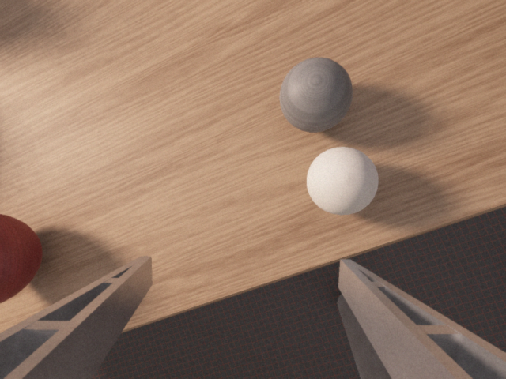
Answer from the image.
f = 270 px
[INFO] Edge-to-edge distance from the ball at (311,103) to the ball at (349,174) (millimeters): 12 millimetres
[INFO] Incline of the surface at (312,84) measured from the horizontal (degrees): 8°
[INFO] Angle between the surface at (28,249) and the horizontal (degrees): 77°
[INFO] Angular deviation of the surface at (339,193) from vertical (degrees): 65°
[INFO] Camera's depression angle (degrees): 78°
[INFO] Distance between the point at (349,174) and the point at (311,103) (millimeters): 43 millimetres
